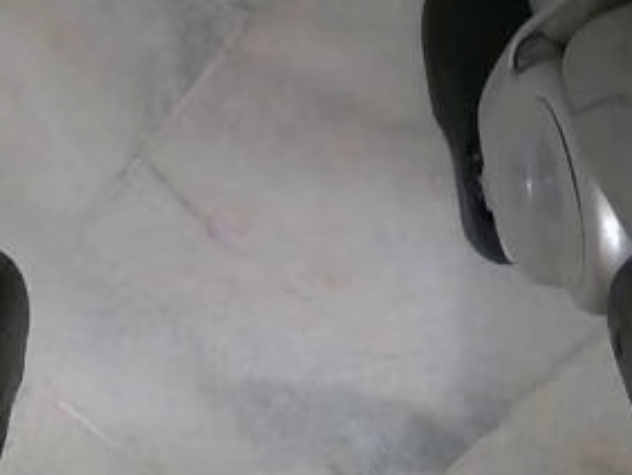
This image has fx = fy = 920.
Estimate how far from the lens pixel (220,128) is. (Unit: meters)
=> Roughly 0.596m.
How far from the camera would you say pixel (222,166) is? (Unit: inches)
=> Roughly 23.8in.
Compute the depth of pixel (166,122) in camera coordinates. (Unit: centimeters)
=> Roughly 59.6cm.
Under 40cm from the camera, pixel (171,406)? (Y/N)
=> N.
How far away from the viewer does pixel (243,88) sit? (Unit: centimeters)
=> Roughly 58.9cm.
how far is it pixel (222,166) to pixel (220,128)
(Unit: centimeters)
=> Roughly 2.6cm.
